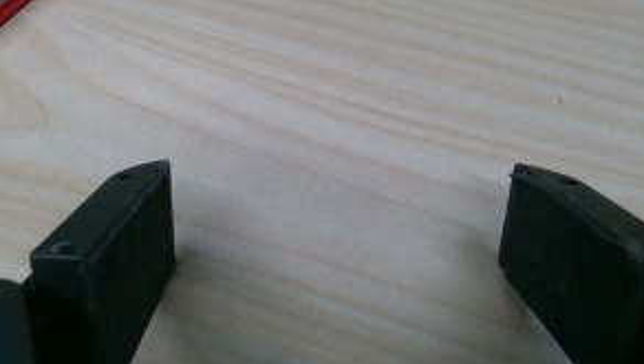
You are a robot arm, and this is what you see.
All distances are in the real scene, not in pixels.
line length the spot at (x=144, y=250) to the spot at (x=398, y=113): 2.9 inches
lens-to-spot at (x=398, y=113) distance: 4.9 inches
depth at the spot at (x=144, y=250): 2.9 inches
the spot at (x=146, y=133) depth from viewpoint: 4.6 inches
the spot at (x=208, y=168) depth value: 4.5 inches
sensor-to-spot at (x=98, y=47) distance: 5.1 inches
